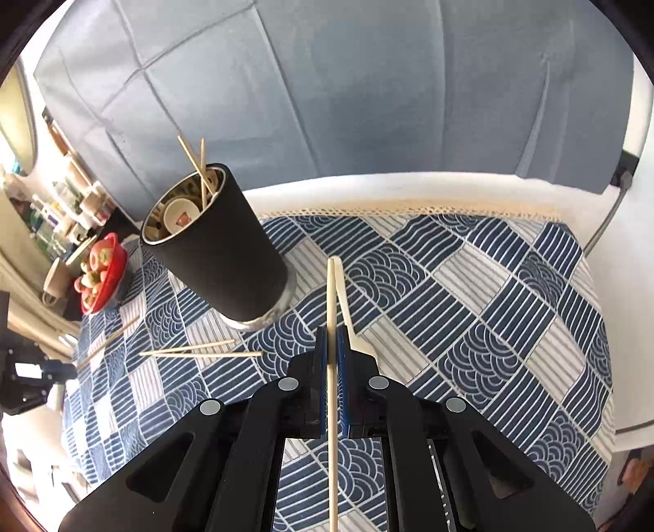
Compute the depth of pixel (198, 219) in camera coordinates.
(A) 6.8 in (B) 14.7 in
A

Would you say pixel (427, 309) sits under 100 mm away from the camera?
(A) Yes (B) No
B

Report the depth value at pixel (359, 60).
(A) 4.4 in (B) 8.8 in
B

